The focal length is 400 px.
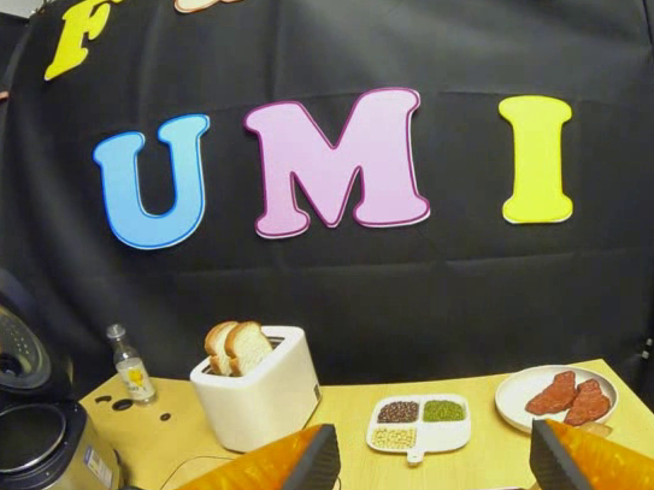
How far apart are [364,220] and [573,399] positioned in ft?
1.733

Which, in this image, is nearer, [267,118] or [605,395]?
[605,395]

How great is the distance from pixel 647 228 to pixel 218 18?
1.157m

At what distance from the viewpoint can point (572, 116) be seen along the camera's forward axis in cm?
65.7

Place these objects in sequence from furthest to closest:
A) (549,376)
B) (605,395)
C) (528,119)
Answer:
(528,119)
(549,376)
(605,395)

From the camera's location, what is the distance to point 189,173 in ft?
2.603

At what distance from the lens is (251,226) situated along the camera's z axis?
789 mm

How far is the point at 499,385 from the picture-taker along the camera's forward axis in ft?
1.914

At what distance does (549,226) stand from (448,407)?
464 mm

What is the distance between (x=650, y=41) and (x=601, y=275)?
0.730 m

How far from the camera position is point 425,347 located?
768 mm

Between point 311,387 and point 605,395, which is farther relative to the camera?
point 311,387

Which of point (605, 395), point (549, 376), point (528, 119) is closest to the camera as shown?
point (605, 395)

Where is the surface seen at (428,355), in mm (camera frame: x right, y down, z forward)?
(207, 269, 770)

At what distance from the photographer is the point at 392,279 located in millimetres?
760

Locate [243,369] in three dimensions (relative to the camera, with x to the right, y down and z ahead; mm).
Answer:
(-128, 197, 522)

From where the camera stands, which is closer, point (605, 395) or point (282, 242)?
point (605, 395)

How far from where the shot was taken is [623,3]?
58.1cm

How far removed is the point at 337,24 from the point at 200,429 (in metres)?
0.938

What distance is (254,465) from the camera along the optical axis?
4.26 inches

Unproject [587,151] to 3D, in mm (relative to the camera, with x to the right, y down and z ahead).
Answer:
(538, -239, 661)

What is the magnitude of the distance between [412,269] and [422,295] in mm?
65

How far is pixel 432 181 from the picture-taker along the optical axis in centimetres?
72.2
